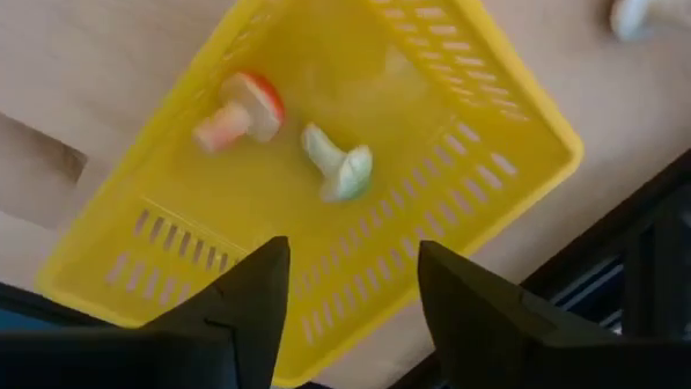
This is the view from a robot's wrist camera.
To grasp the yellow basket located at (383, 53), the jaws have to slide right.
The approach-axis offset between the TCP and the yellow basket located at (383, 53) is 2.5 inches.
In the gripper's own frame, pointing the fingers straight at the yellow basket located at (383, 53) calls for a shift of 0.5 inches right and 2.1 inches up.
